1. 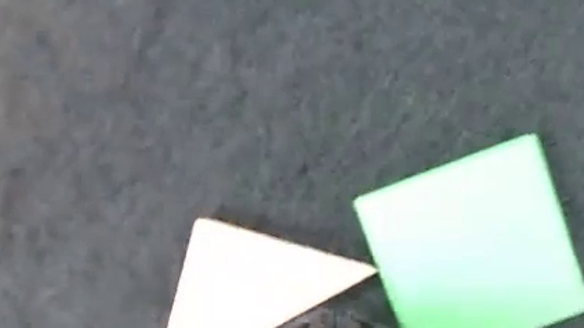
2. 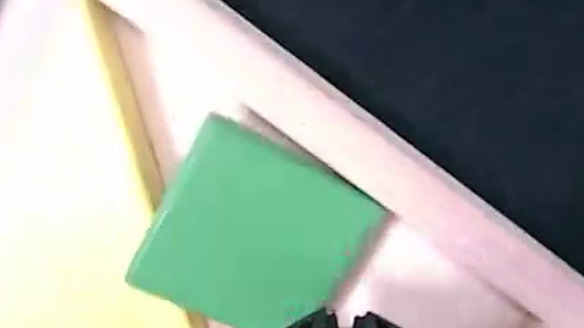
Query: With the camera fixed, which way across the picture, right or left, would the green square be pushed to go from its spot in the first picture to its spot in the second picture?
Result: Left
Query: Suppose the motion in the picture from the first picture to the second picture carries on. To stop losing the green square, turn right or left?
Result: Left
